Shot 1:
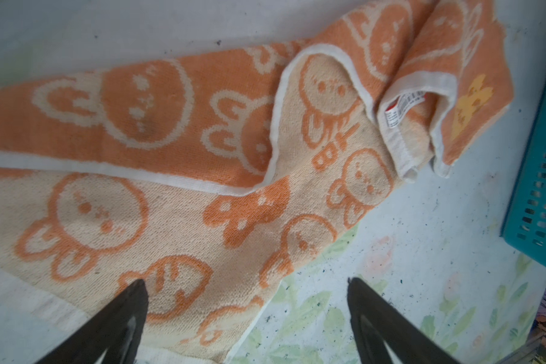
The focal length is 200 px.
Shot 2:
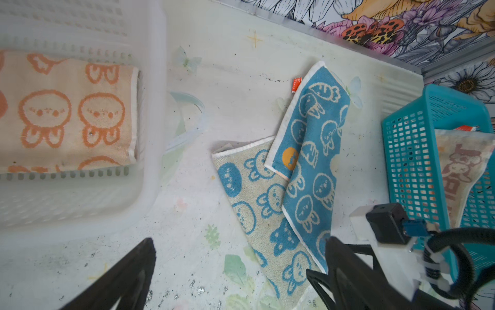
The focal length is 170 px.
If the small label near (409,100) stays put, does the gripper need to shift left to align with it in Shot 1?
No
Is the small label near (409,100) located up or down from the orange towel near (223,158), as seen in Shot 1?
Up
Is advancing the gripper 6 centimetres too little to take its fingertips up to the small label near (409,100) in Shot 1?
Yes
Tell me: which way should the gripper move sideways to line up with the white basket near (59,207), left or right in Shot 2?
Left
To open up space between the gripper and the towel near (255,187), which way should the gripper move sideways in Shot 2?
Left
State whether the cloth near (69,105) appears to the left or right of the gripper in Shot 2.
Left
